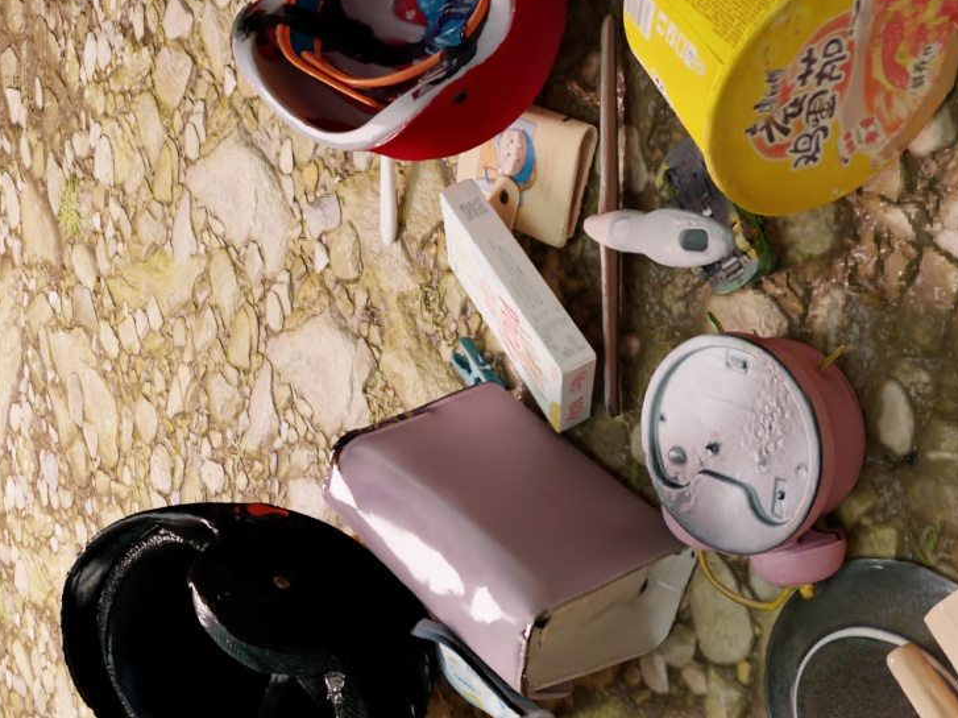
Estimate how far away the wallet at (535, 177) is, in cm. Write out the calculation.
Edge pixels: (458, 157), (582, 199)
Actual size: about 8.7 cm
Size in the image = sqrt((582 - 458)^2 + (199 - 157)^2) = 131 px
Focal length: about 1210 px
Distance from the camera = focal length * actual size / size in the image = 1210 * 8.7 / 131 = 80.4 cm
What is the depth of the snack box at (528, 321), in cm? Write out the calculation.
Edge pixels: (440, 193), (590, 415)
Actual size: about 17.4 cm
Size in the image = sqrt((590 - 440)^2 + (415 - 193)^2) = 268 px
Distance from the camera = focal length * actual size / size in the image = 1210 * 17.4 / 268 = 78.6 cm
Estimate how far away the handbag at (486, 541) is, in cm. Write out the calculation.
Edge pixels: (382, 421), (647, 653)
Actual size: about 21.7 cm
Size in the image = sqrt((647 - 382)^2 + (653 - 421)^2) = 352 px
Distance from the camera = focal length * actual size / size in the image = 1210 * 21.7 / 352 = 74.6 cm
